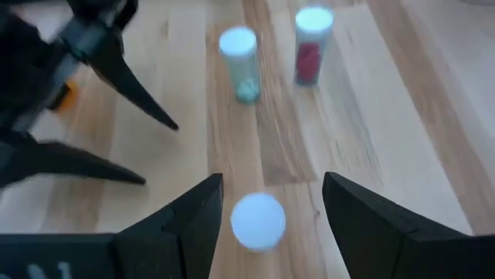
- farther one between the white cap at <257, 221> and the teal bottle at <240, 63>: the teal bottle
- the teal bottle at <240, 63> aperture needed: 23 mm
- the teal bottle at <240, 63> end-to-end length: 64 mm
